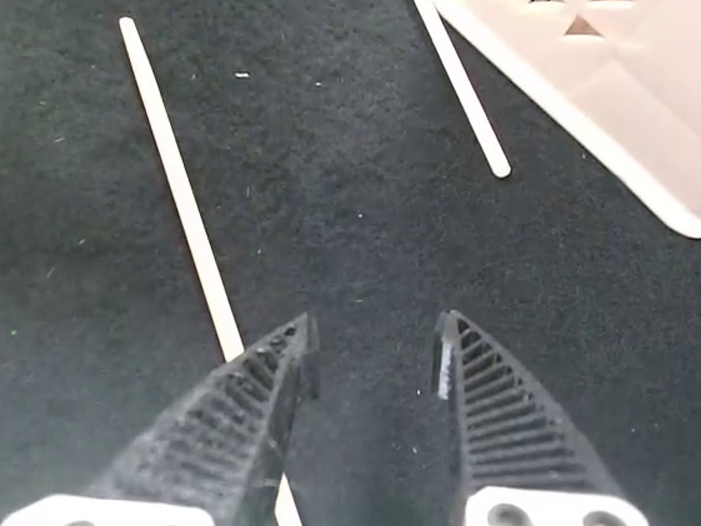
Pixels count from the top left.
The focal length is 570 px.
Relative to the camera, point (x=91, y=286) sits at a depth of seventeen centimetres.
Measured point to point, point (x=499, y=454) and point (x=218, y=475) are four centimetres apart.
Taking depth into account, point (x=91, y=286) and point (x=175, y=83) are seven centimetres apart.
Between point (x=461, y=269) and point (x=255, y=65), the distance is ten centimetres.
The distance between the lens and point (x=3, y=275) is sixteen centimetres.
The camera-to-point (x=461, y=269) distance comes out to eighteen centimetres.
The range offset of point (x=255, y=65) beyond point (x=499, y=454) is ten centimetres.
